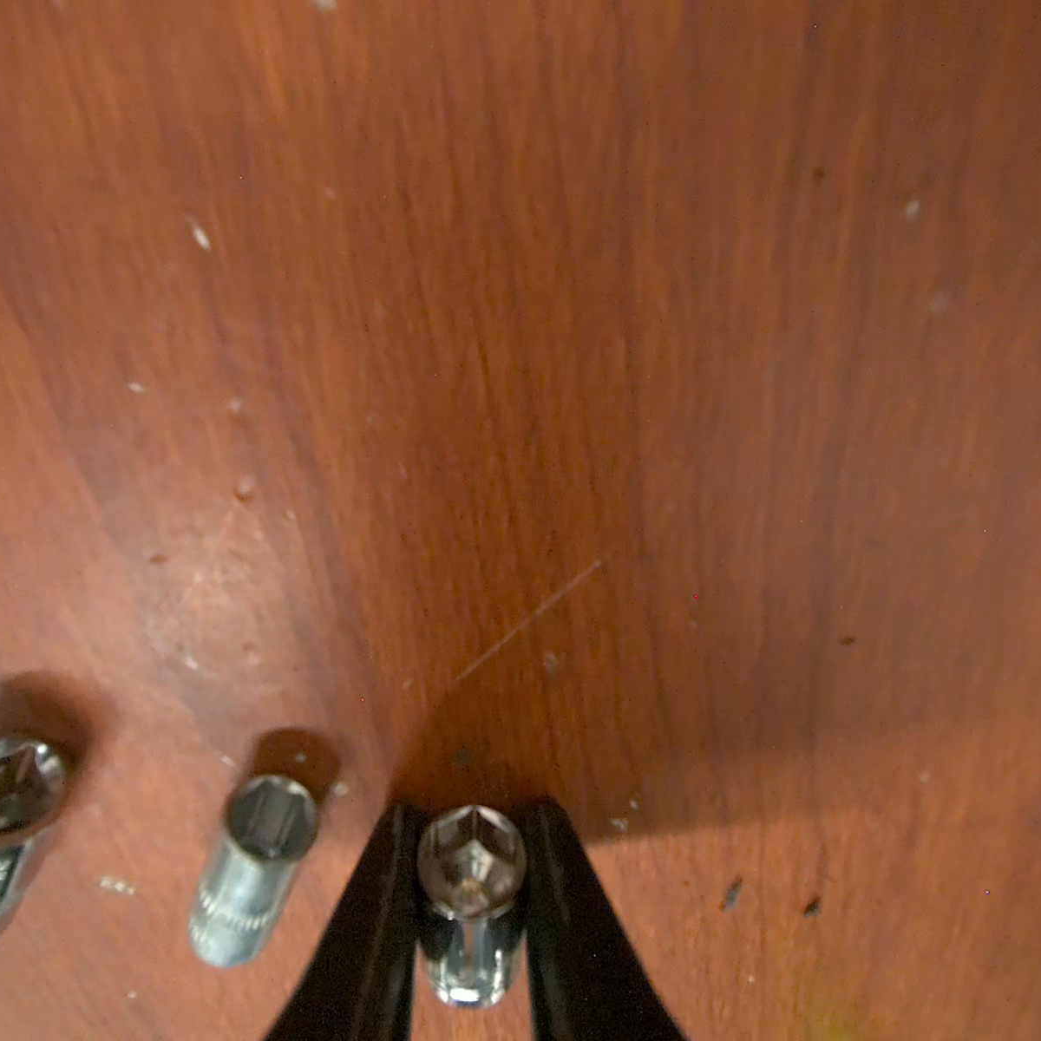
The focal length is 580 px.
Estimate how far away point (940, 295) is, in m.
0.064
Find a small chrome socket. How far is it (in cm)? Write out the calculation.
Location: (270, 821)
Opposite edges: (211, 857), (290, 885)
Span in pixels = sqrt((290 - 211)^2 + (885 - 857)^2) = 84 px
Real span: about 1.1 cm
Distance = focal length * real span / span in pixels = 580 * 1.1 / 84 = 7.6 cm
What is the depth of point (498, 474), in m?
0.070
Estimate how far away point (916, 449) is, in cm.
7.1
